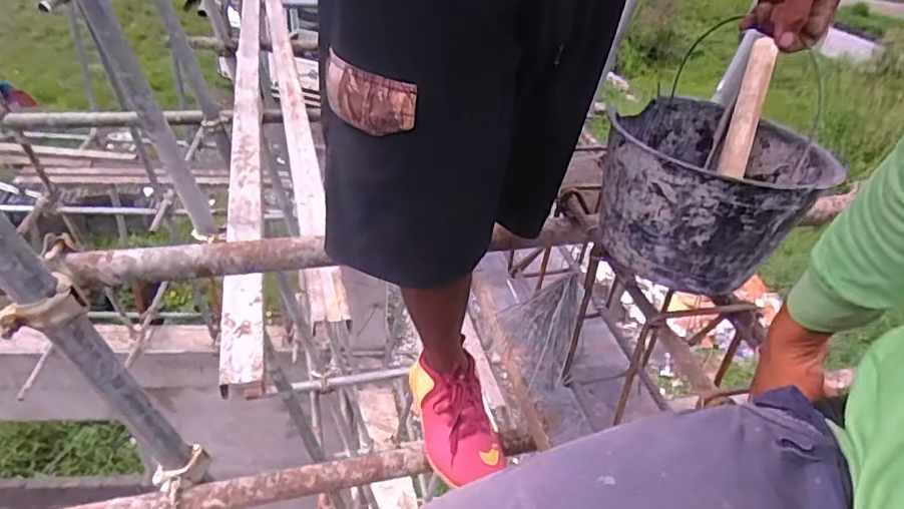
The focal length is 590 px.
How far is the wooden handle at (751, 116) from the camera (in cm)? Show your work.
Edge pixels: (768, 36), (728, 177)
True span ≈ 18.9 cm
Span in pixels = sqrt((768 - 728)^2 + (177 - 36)^2) = 147 px
Distance = focal length * true span / span in pixels = 590 * 18.9 / 147 = 75.9 cm
